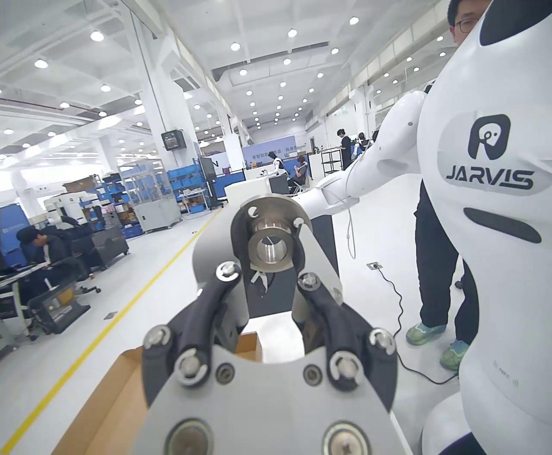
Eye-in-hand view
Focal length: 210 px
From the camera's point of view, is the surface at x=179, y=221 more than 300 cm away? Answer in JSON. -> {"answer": true}
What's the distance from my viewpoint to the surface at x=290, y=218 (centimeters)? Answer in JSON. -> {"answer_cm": 12.6}
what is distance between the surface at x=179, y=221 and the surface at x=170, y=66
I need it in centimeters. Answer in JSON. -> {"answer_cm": 389.4}
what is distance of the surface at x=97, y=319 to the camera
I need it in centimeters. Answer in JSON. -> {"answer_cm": 222.8}
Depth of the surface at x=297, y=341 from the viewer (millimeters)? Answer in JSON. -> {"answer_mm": 607}
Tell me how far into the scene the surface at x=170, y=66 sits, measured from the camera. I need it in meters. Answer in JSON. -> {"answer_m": 4.323}
